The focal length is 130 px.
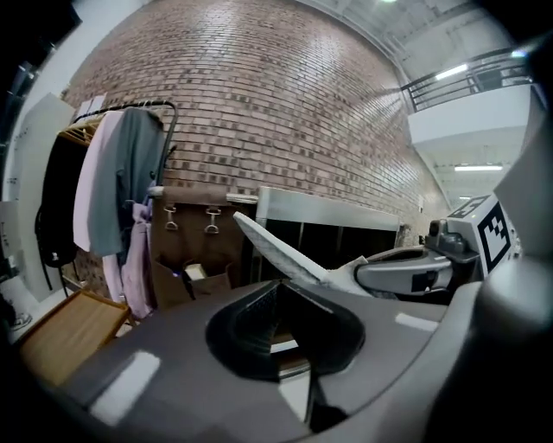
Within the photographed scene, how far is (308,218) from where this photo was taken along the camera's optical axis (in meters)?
0.355

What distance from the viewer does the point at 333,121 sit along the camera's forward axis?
0.938 metres

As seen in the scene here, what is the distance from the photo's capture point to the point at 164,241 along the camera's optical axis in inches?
10.62

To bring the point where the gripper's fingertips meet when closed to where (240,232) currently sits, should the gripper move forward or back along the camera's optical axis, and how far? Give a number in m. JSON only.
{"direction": "forward", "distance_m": 0.211}

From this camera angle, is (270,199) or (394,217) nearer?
(270,199)

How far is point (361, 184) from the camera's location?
110.2cm

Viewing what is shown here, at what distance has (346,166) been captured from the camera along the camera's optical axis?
1.022 m

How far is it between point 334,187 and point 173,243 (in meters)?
1.077

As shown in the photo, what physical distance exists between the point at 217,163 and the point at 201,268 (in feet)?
2.212

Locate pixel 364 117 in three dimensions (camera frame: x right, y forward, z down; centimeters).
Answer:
(94.9, 105.4, -111.0)

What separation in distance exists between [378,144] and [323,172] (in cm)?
96.9

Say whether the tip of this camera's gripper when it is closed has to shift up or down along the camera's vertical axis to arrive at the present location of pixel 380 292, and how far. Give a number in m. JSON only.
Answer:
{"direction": "down", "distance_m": 0.028}

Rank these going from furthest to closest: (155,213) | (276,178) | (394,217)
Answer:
(276,178)
(394,217)
(155,213)

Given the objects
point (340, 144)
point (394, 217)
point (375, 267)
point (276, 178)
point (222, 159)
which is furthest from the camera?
point (340, 144)

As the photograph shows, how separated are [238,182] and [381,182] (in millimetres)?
1494

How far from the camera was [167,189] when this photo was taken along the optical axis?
241mm

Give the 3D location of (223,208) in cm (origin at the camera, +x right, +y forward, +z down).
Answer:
(-12.6, 29.4, -2.3)

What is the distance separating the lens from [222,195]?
282 mm

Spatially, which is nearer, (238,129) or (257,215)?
(257,215)

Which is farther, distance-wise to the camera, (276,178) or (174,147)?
(276,178)

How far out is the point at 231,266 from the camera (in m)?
0.321

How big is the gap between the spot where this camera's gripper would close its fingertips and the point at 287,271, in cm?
4.2

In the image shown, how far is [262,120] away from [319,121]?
0.479 metres

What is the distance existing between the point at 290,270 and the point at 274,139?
2.926 feet

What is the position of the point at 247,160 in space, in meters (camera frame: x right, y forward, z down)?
(-0.187, 0.774, -0.368)

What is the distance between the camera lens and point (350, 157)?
3.371ft

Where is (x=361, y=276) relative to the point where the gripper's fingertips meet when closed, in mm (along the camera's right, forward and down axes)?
(88, 16, 12)
